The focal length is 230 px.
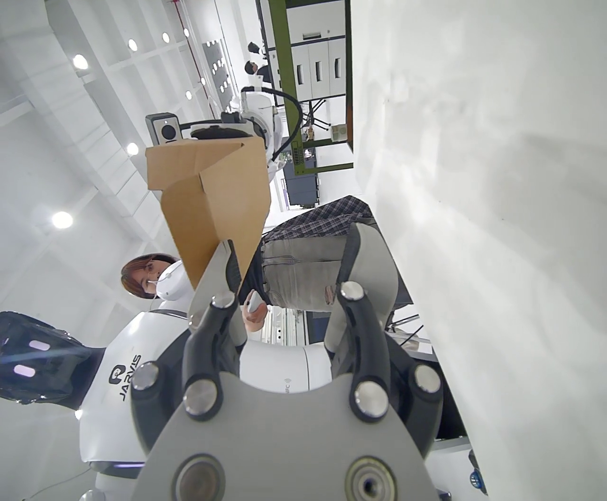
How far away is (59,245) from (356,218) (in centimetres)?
453.4

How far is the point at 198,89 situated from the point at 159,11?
1.827 m

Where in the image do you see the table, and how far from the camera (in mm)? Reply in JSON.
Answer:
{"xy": [475, 189], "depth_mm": 190}

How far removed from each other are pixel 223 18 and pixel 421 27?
21.327 ft

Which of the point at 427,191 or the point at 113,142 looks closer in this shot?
the point at 427,191

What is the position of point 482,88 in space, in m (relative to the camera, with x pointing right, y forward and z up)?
(0.140, 0.159, 0.111)

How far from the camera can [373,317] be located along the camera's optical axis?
0.077 m

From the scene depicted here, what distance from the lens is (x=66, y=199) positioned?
3.397 m

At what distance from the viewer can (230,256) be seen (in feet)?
0.360

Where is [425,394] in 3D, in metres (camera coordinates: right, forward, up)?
(0.037, 0.063, -0.047)

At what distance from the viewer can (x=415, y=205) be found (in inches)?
12.16

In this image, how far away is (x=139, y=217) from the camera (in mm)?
4456

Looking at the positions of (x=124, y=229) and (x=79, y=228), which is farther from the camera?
(x=124, y=229)

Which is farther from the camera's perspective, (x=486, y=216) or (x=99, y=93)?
(x=99, y=93)

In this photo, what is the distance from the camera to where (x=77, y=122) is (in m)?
3.533

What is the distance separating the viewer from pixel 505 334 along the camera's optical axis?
6.96 inches

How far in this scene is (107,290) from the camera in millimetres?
3765

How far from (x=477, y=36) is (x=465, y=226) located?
0.505 feet
